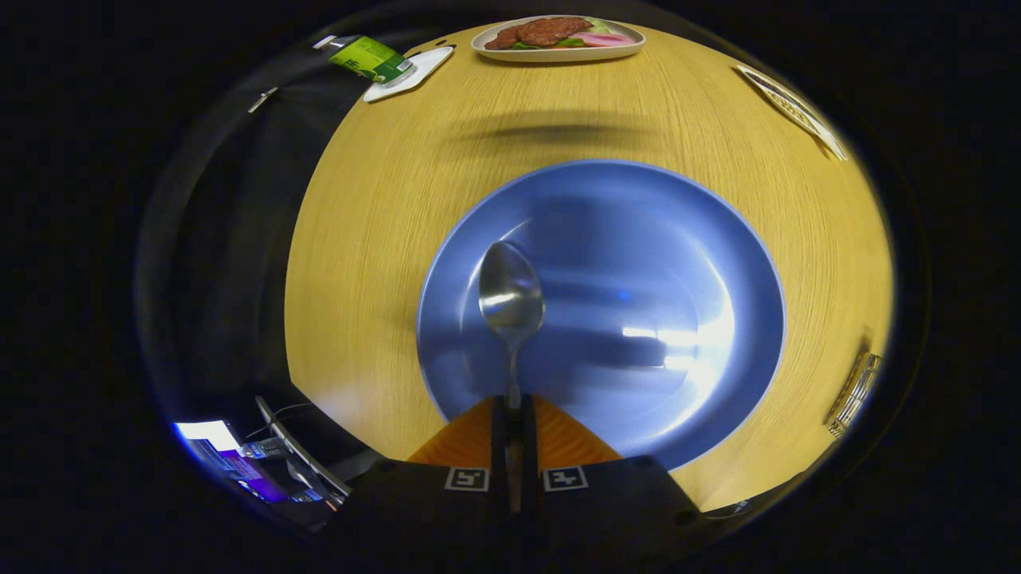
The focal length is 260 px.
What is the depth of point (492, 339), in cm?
15.9
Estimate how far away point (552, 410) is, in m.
0.119
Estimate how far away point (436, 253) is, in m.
0.141
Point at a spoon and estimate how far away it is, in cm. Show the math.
Position in the image: (512, 305)
Endpoints: (492, 330), (543, 315)
Span in pixels = sqrt((543 - 492)**2 + (330 - 315)**2) = 53 px
True span ~ 3.1 cm
Distance = focal length * true span / span in pixels = 260 * 3.1 / 53 = 15.2 cm
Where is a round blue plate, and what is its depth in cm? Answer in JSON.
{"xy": [650, 355], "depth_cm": 13.2}
